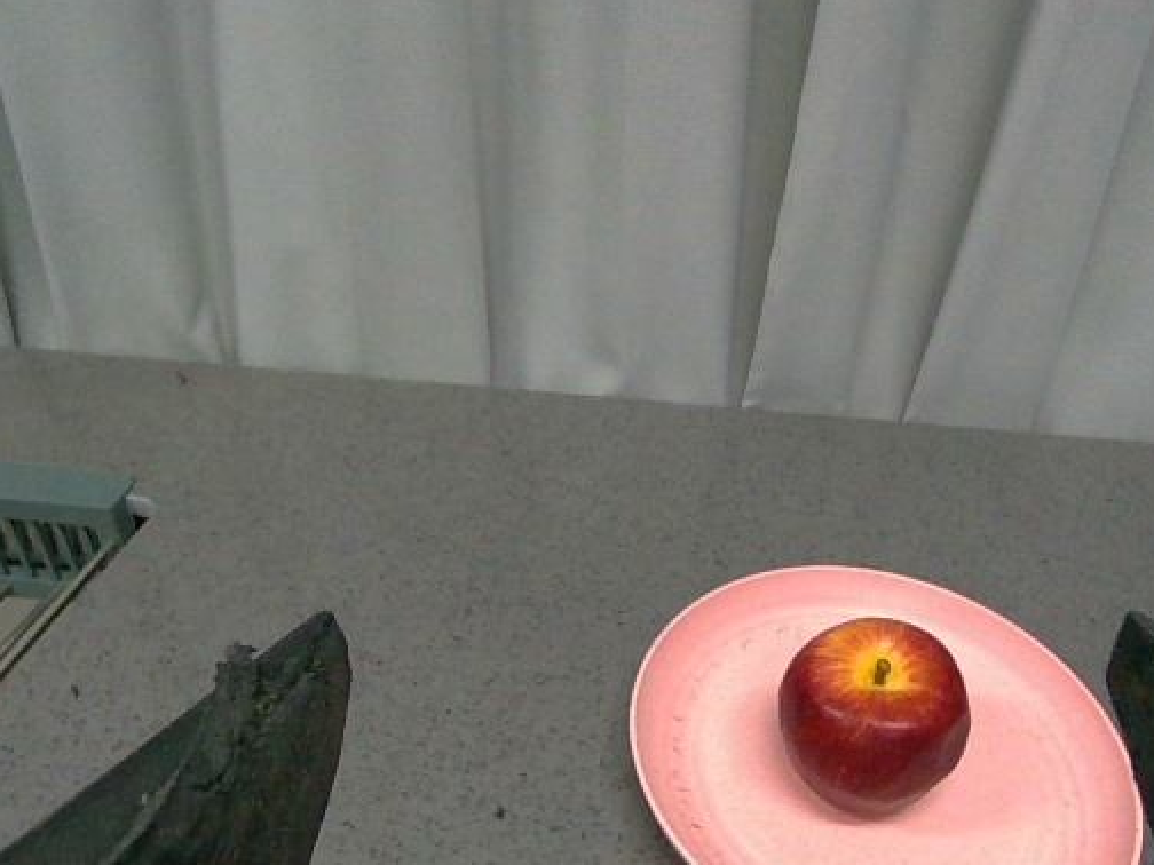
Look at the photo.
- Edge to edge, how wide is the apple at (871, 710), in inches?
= 3.1
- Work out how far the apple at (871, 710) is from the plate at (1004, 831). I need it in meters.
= 0.096
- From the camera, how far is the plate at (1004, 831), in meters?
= 0.401
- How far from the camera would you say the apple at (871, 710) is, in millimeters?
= 371
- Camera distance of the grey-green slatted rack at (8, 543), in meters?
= 0.610
